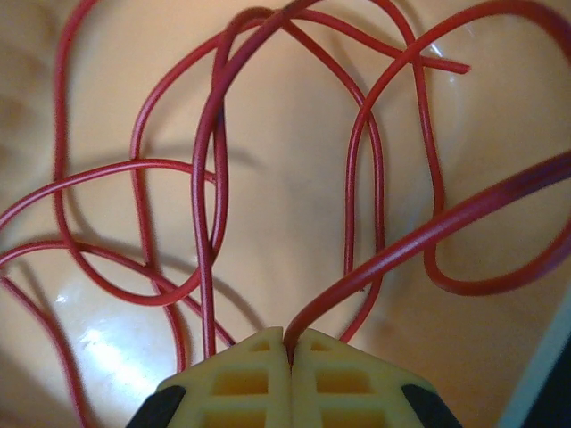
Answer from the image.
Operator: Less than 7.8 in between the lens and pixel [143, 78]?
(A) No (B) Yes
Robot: B
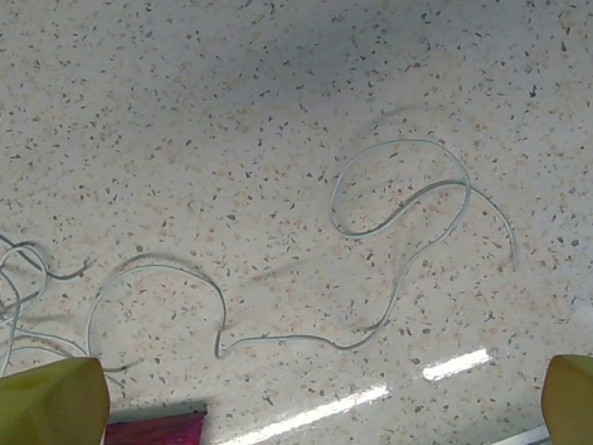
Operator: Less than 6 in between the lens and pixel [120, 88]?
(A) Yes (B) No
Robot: B
